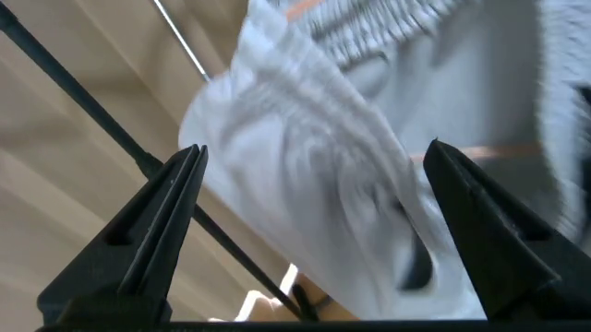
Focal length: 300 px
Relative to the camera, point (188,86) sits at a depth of 59.9 centimeters.
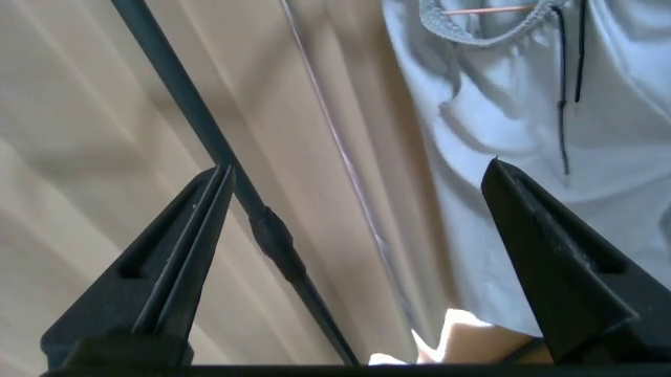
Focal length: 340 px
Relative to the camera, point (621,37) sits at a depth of 27.2 centimeters.
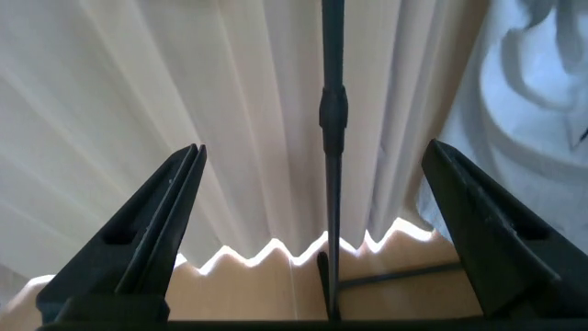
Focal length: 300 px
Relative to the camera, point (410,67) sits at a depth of 51.2 centimeters.
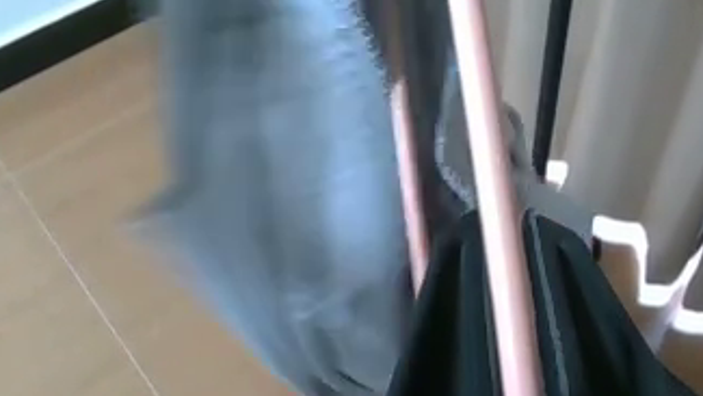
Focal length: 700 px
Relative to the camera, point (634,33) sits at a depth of 83.0 centimeters.
